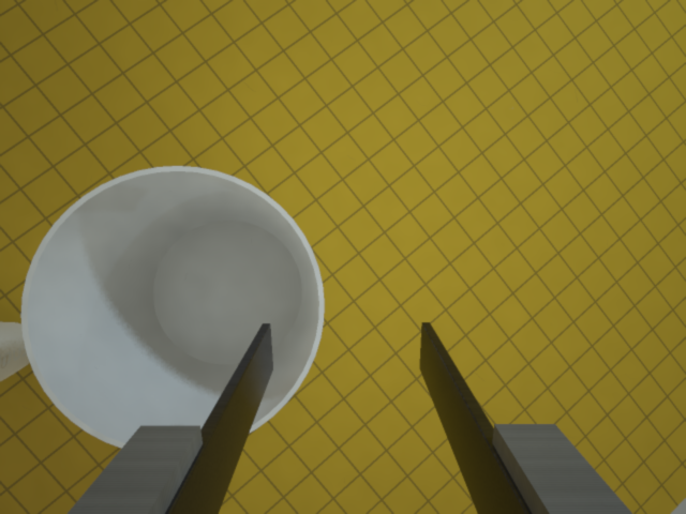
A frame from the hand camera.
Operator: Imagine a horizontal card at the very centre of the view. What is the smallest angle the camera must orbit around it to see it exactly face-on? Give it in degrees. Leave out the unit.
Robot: 7
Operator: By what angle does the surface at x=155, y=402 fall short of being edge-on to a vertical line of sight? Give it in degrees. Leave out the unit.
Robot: 4
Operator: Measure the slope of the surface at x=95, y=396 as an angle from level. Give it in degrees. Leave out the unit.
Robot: 88
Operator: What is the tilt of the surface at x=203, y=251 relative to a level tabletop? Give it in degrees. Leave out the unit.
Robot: 0
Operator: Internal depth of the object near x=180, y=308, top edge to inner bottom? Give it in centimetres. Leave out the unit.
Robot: 10
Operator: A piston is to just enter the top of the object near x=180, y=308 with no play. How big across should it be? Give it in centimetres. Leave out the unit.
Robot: 13
